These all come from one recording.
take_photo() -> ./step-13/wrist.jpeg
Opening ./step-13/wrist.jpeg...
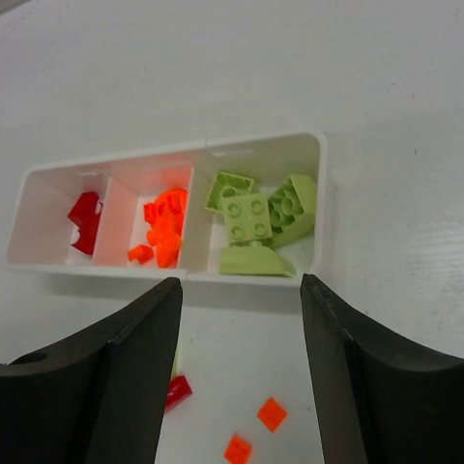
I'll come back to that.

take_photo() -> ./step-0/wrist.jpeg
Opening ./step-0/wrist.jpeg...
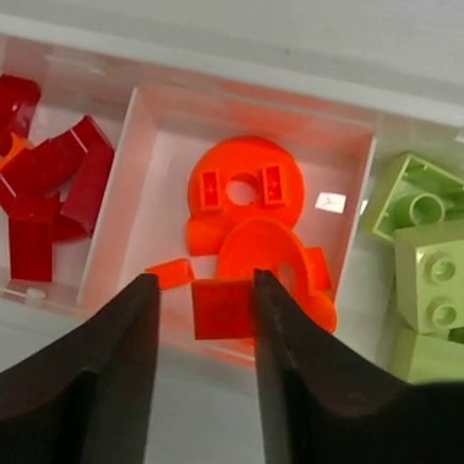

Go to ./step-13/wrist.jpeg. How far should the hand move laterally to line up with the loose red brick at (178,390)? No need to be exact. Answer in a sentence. The lateral shift required before the jaws line up with the loose red brick at (178,390) is 5 centimeters to the left.
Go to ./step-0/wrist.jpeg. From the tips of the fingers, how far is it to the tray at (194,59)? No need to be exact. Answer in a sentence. The tray at (194,59) lies roughly 8 centimeters from the fingertips.
